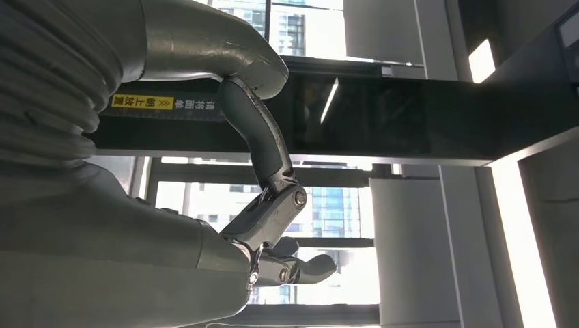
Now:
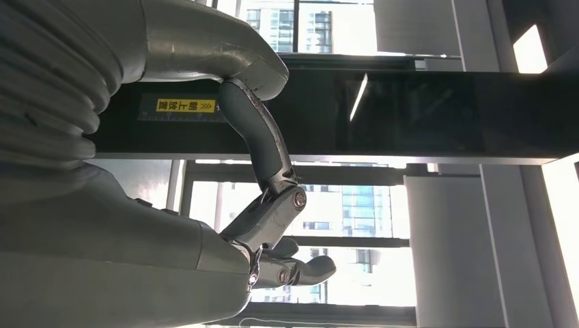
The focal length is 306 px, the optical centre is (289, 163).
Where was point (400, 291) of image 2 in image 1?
[368, 291]
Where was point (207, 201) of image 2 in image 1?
[174, 203]
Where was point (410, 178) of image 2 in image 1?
[374, 181]
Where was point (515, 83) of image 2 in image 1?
[460, 91]
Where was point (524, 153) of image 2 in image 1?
[466, 155]
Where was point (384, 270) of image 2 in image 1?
[352, 270]
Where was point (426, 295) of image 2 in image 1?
[389, 294]
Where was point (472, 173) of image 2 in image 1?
[433, 175]
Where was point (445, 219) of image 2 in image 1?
[408, 219]
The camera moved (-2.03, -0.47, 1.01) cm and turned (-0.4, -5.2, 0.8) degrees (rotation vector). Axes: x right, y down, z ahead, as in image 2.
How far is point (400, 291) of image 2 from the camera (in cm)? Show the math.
Same point in image 1: (368, 291)
Lens distortion: small
Without the rotation = (368, 291) rotated by (0.4, 5.2, -0.8) degrees = (400, 291)
Parallax in x = 400 - 400 = 0 px, too small to triangulate
Estimated depth ≈ 246.5 cm
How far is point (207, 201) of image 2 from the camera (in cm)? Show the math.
Same point in image 1: (174, 203)
Lens distortion: small
Without the rotation = (174, 203) rotated by (0.4, 5.2, -0.8) degrees = (205, 201)
Parallax in x = 205 - 207 = -2 px, too small to triangulate
Estimated depth ≈ 256.0 cm
